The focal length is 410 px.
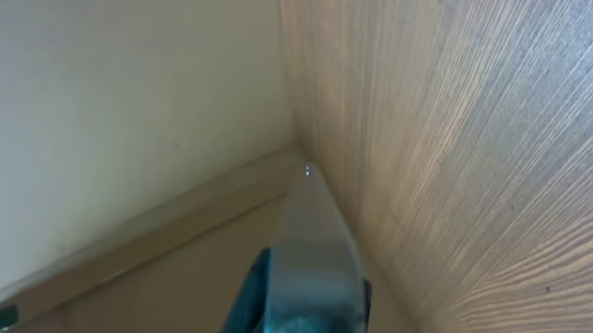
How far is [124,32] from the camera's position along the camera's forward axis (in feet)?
1.849

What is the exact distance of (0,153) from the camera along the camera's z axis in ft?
2.025

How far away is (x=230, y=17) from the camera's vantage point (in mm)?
630

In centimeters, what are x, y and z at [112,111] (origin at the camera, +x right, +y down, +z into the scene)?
(-29.2, -8.7, 65.8)

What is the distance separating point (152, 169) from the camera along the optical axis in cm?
81.6

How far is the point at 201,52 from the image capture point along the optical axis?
2.150ft

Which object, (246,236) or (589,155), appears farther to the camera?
(246,236)

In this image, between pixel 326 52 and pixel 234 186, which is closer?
pixel 326 52

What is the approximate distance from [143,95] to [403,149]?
1.383 ft

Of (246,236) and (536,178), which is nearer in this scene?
(536,178)

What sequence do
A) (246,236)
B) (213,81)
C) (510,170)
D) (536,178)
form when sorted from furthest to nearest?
(246,236), (213,81), (510,170), (536,178)

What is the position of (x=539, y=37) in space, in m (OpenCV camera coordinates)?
(0.153, -0.082, 0.254)

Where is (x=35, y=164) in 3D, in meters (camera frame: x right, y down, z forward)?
(-0.419, -0.003, 0.665)

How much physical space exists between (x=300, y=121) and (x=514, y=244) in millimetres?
563

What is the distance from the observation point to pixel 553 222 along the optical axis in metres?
0.315

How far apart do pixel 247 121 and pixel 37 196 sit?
0.401 metres

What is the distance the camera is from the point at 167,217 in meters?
0.937

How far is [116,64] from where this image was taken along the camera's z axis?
0.596 meters

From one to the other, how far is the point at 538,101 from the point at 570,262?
13.7cm

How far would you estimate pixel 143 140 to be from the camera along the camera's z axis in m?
0.742

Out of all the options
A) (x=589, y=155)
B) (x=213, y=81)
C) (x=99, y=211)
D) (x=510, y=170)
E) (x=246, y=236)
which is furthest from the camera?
(x=246, y=236)

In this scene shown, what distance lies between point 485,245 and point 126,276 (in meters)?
0.768

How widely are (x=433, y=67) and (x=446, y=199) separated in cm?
16.0
